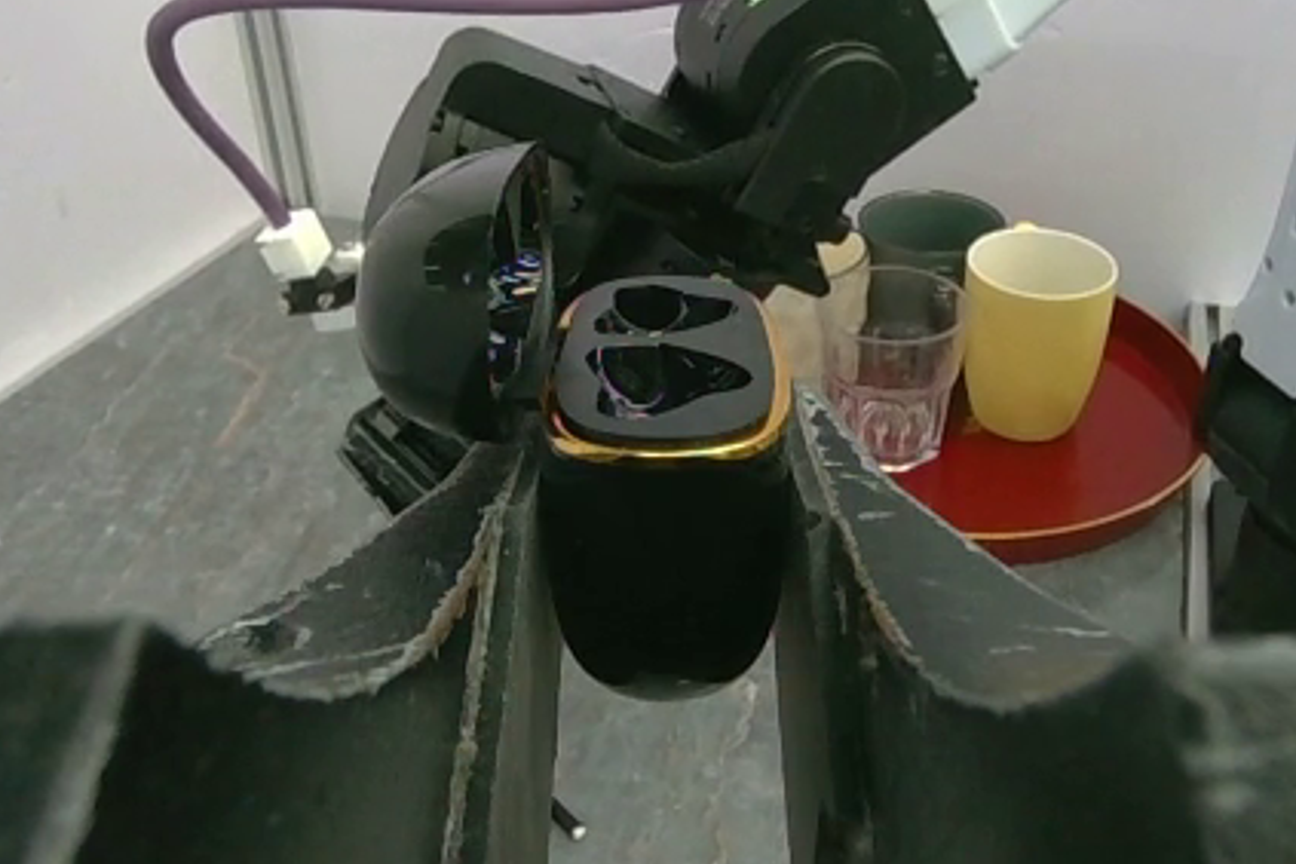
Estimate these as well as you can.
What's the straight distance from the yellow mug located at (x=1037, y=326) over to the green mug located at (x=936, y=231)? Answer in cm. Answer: approx. 13.2 centimeters
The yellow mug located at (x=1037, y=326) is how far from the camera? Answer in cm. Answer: approx. 63.8 centimeters
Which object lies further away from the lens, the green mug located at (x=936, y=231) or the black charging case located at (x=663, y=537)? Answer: the green mug
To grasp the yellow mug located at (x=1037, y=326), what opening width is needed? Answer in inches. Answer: approx. 3.0 inches
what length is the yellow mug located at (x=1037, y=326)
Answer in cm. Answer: approx. 11.9 centimeters
